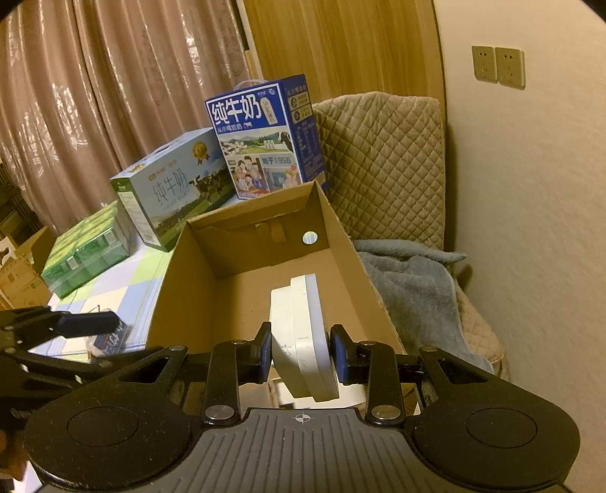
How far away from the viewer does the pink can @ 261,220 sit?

I can't see the pink can here.

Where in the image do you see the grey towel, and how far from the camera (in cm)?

413,296, 67.3 cm

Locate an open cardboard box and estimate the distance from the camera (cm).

341,231, 31.2 cm

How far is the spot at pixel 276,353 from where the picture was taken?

About 12.0 cm.

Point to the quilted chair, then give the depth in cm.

383,167, 69.6 cm

